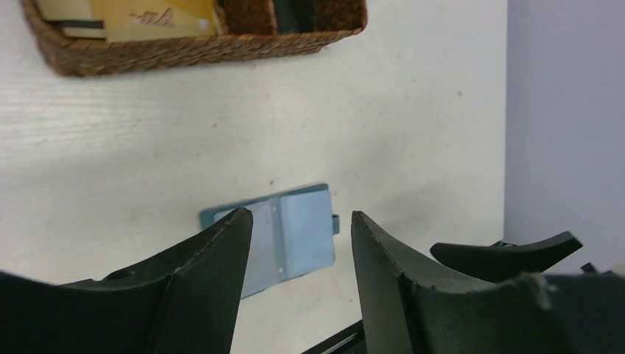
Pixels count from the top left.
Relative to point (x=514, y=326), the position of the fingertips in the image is higher.
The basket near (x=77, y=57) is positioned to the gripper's left.
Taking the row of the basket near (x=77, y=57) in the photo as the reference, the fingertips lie below it.
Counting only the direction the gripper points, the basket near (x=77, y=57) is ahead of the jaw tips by 10 centimetres.
